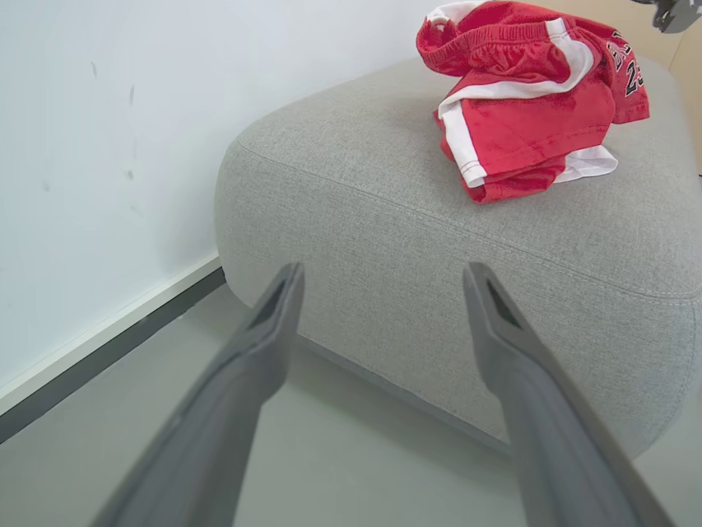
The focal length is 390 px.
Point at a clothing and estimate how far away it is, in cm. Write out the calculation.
Position in the image: (521, 112)
Opposite edges: (434, 113), (637, 64)
Size in pixels = sqrt((637 - 434)**2 + (113 - 64)**2) = 209 px
Physical size ~ 19.2 cm
Depth = focal length * physical size / size in pixels = 390 * 19.2 / 209 = 35.8 cm
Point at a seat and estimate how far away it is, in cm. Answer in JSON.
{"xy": [513, 261], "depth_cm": 34.6}
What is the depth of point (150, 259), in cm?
55.9
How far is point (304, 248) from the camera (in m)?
0.42
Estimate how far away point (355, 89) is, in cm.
54.3
